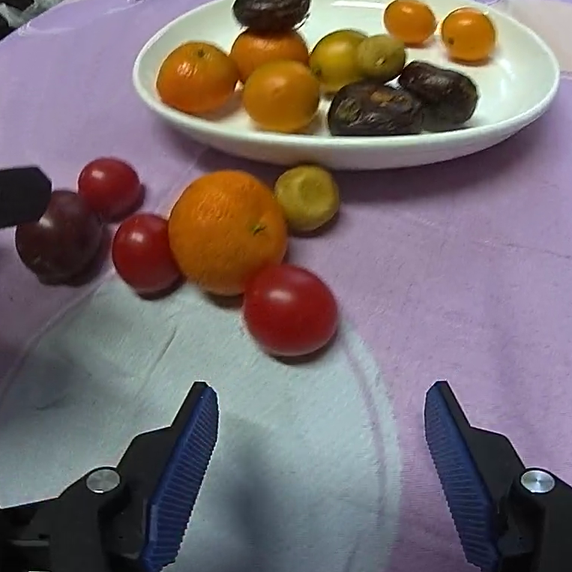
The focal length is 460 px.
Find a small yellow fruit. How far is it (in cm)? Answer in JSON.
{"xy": [307, 198], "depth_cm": 17.8}
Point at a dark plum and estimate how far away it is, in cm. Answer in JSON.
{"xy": [58, 238], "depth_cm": 16.3}
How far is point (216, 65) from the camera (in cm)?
21.6
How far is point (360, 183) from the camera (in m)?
0.21
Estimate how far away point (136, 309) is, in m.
0.17
